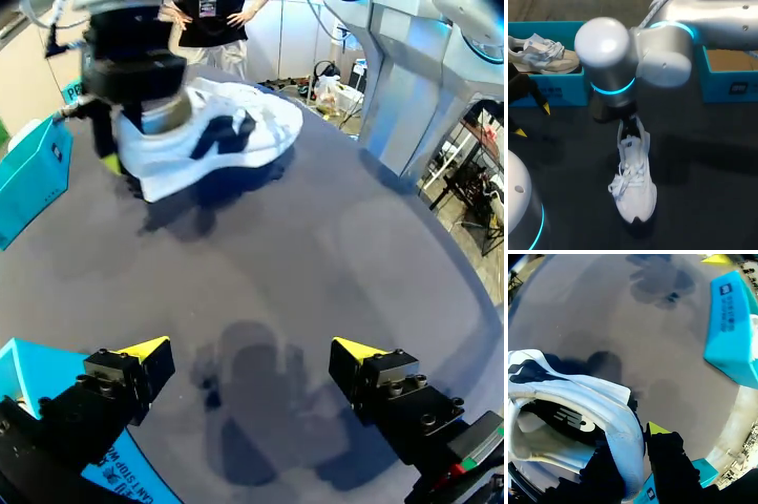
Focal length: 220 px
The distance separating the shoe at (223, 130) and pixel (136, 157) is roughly 11.0 cm.
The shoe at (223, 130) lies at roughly 24.3 cm from the camera.
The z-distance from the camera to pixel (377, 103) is 54.8 cm.
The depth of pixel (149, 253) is 30.5 cm.
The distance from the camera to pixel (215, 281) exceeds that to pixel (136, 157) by 7.6 cm.
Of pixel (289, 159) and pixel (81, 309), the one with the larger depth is pixel (289, 159).
